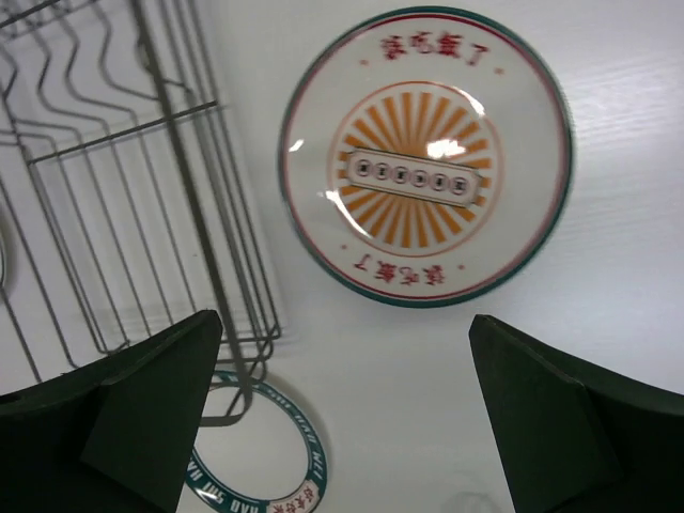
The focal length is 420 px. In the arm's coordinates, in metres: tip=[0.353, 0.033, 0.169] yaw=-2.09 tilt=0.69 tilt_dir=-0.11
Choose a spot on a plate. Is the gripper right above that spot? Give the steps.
Plate: at (425, 149)
Where the gripper would land: (417, 238)
Error right in the image: about 0.004 m
Error up in the image: about 0.065 m
Image right, in the arm's axes = (cos(yaw), sin(yaw)) = (cos(-2.09), sin(-2.09)) = (-0.496, -0.868)
Image up, in the arm's axes = (-sin(yaw), cos(yaw)) = (0.868, -0.496)
Move = error right * image right + error up * image up = 0.004 * (-0.496, -0.868) + 0.065 * (0.868, -0.496) = (0.054, -0.036) m
New position = tip + move = (0.353, 0.033) + (0.054, -0.036) = (0.407, -0.003) m
Distance to move = sqrt(0.054^2 + (-0.036)^2) = 0.065 m
Lined up (within 0.02 m)? 0.065 >= 0.02, so no
